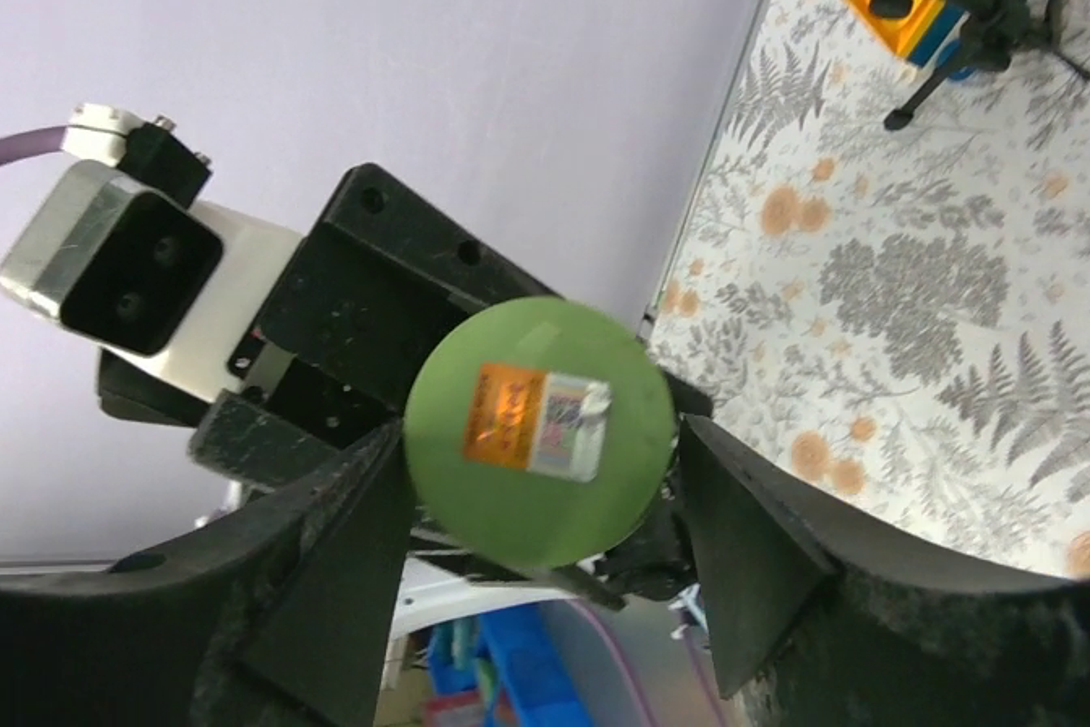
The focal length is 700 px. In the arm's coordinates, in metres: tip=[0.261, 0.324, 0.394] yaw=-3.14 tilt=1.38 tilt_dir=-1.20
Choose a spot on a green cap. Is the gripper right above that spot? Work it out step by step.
Green cap: at (539, 427)
Spot straight below the gripper: right of the picture
Error right in the picture ~ 0.019 m (as if seen from straight overhead; perspective puts the point's pixel left of the landing spot)
Error up in the picture ~ -0.003 m
Picture right, in the arm's axes = (cos(yaw), sin(yaw)) = (cos(-3.14), sin(-3.14)) = (-1.000, -0.002)
Picture up, in the arm's axes = (-sin(yaw), cos(yaw)) = (0.002, -1.000)
Move = error right * picture right + error up * picture up = 0.019 * (-1.000, -0.002) + (-0.003) * (0.002, -1.000) = (-0.019, 0.003) m
Target = tip + move = (0.261, 0.324) + (-0.019, 0.003) = (0.242, 0.327) m
Length of the move = sqrt((-0.019)**2 + 0.003**2) = 0.019 m
Lined up (within 0.02 m)? 0.019 < 0.02, so yes
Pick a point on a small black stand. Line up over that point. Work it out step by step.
Small black stand: at (993, 38)
Spot straight below the gripper: right of the picture
Error right in the picture ~ -0.051 m
Error up in the picture ~ 0.265 m
Picture right, in the arm's axes = (cos(yaw), sin(yaw)) = (cos(-3.14), sin(-3.14)) = (-1.000, -0.002)
Picture up, in the arm's axes = (-sin(yaw), cos(yaw)) = (0.002, -1.000)
Move = error right * picture right + error up * picture up = -0.051 * (-1.000, -0.002) + 0.265 * (0.002, -1.000) = (0.052, -0.265) m
Target = tip + move = (0.261, 0.324) + (0.052, -0.265) = (0.313, 0.059) m
Length of the move = sqrt(0.052**2 + (-0.265)**2) = 0.270 m
Lined up before moving (within 0.02 m)? 0.270 >= 0.02, so no
